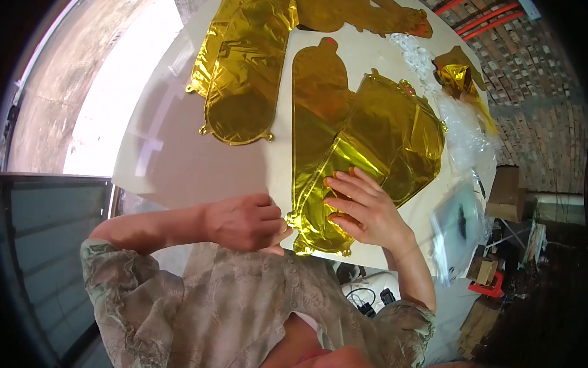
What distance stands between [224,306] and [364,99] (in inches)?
16.05

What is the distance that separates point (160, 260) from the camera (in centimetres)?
102.6

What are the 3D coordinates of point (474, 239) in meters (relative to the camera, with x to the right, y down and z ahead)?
(0.568, 0.164, 0.405)

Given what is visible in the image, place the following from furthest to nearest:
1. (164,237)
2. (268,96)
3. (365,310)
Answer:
(365,310), (268,96), (164,237)

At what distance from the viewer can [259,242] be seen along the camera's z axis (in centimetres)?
25.2

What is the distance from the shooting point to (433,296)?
28.7 cm

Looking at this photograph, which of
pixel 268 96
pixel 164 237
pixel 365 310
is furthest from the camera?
pixel 365 310

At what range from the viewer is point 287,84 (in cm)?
31.7

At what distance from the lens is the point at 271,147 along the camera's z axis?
1.029ft

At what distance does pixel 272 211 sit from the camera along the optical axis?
255mm

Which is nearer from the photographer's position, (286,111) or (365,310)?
(286,111)

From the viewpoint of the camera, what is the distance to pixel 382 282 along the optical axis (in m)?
0.745

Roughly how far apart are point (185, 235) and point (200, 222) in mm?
31

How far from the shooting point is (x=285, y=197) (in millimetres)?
317

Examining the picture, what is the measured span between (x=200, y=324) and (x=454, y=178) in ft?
1.990

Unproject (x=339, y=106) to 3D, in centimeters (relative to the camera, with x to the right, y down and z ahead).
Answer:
(8.1, -14.0, 33.2)

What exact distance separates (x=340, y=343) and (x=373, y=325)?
0.098 meters

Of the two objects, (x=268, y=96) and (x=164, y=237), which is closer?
(x=164, y=237)

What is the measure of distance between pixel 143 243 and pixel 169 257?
1.044 meters

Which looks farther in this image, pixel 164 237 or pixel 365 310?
pixel 365 310

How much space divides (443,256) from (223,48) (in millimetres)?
668

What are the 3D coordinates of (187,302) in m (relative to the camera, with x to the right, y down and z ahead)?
(-0.133, 0.144, 0.187)

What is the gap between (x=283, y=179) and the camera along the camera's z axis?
31.7 centimetres
